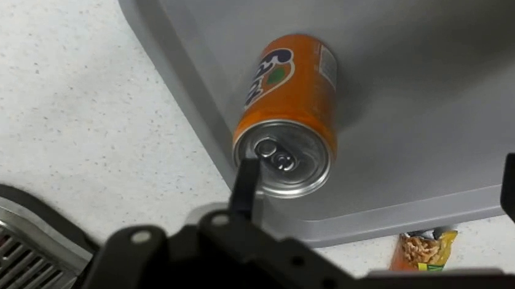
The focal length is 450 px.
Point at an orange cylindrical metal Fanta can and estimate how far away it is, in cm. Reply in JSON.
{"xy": [291, 107], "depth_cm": 22.8}
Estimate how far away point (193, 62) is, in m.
0.33
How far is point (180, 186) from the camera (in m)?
0.41
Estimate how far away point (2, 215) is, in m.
0.39
